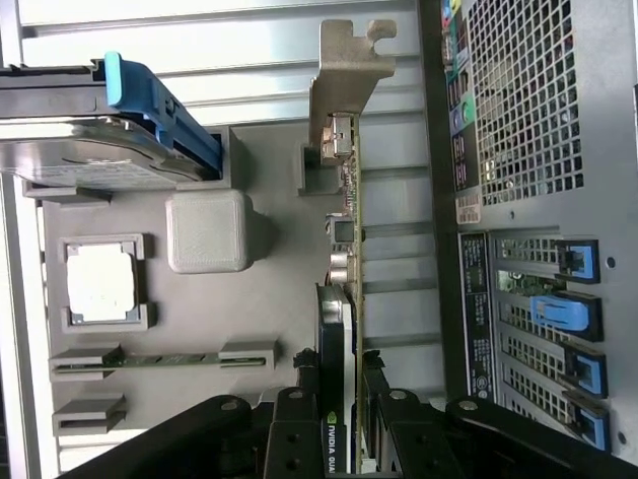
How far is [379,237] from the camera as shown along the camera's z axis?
0.936 feet

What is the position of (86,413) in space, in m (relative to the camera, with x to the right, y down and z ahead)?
(-0.150, 0.112, 0.252)

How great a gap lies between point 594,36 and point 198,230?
14.8 cm

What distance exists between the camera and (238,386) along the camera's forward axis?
27.7 cm

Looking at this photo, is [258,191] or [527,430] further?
[258,191]

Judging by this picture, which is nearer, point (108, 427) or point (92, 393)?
point (108, 427)

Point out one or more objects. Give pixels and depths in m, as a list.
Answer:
- grey parts tray (267,291): 0.279 m
- gpu (344,299): 0.149 m

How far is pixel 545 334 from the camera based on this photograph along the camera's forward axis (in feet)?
0.588

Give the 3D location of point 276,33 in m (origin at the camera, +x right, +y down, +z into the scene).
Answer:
(-0.030, -0.146, 0.284)

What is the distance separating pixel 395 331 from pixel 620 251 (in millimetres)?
175

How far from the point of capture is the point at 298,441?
8.3cm

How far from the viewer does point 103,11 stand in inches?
11.16

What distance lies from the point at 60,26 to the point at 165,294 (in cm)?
20.6

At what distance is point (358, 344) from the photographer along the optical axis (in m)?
0.140

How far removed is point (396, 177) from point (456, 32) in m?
0.096

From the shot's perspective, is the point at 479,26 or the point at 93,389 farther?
the point at 93,389

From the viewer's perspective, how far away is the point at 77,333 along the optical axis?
274 mm

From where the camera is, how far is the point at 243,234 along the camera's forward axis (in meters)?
0.140
